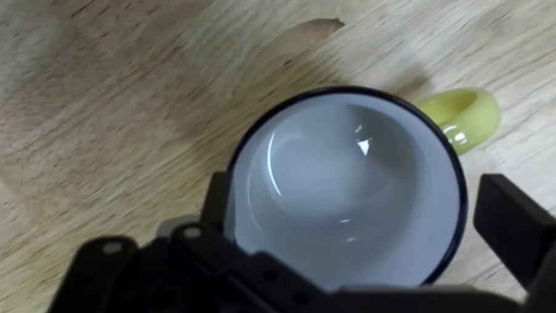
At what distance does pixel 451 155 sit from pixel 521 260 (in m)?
0.046

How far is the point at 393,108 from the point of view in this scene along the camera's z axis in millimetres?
167

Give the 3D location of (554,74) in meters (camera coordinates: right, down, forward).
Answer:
(0.151, -0.045, 0.247)

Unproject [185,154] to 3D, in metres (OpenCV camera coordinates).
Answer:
(-0.055, -0.001, 0.267)

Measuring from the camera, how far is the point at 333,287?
210 millimetres

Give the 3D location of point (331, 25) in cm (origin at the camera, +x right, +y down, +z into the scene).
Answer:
(2.9, -7.2, 24.6)

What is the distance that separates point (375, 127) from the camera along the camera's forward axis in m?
0.241

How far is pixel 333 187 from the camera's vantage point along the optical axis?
0.256 m

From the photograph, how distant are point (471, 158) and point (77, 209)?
0.779ft

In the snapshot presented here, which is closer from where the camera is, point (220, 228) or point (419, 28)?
point (220, 228)

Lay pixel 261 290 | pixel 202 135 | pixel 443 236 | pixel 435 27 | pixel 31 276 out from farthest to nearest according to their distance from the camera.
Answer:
pixel 31 276 → pixel 202 135 → pixel 435 27 → pixel 443 236 → pixel 261 290

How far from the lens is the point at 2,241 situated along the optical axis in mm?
286

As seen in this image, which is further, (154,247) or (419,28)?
(419,28)

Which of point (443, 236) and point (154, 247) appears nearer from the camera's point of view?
point (154, 247)

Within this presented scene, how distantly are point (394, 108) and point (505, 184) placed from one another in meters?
0.046

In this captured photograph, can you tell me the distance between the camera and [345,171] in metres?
0.252

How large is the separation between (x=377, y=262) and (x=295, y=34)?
0.418 ft

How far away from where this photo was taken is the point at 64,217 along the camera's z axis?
11.04 inches

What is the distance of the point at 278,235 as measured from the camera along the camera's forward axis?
23.4 centimetres

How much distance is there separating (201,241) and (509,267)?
0.095 meters

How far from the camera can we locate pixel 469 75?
249mm

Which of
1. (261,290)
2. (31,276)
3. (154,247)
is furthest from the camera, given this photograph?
(31,276)

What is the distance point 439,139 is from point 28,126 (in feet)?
0.763
